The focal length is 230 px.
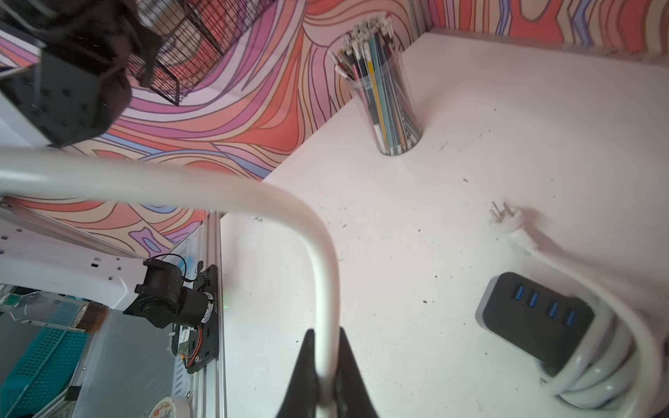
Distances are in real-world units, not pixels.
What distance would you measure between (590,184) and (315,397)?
35.7 centimetres

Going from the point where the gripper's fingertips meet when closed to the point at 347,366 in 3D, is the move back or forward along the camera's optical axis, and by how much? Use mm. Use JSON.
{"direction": "back", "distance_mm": 23}

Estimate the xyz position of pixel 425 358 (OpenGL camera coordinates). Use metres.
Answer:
(0.112, -0.153, -0.256)

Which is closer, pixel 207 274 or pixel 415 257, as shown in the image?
pixel 415 257

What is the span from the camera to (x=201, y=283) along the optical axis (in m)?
0.530

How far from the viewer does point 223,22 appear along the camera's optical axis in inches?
18.84

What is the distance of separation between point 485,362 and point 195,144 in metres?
0.672

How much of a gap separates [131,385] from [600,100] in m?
0.924

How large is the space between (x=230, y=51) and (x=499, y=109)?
533 mm

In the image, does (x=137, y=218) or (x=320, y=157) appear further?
(x=137, y=218)

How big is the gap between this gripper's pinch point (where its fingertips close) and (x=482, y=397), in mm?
224

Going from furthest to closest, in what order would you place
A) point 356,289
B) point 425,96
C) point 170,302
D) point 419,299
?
point 425,96, point 170,302, point 356,289, point 419,299

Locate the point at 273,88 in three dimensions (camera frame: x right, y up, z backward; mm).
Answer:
(-124, 279, -583)

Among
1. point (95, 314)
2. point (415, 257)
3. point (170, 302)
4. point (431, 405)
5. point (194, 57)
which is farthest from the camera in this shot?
point (95, 314)

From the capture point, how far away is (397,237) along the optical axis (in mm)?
344

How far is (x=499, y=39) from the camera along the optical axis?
44.5 cm

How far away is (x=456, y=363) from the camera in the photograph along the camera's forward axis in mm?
240

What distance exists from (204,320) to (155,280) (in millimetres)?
120

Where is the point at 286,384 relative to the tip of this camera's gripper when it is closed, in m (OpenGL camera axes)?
(-0.052, -0.177, -0.230)

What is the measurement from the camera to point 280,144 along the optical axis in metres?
0.666

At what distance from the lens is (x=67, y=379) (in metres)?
0.778

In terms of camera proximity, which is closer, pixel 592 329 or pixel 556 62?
pixel 592 329

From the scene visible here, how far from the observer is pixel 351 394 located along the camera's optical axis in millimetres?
63

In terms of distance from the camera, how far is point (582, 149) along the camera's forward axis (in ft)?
0.902

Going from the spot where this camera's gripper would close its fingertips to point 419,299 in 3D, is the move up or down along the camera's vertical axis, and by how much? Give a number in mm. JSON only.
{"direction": "down", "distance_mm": 54}

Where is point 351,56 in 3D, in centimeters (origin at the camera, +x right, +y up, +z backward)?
(3.8, 19.1, -31.4)

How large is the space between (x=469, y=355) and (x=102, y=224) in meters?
0.836
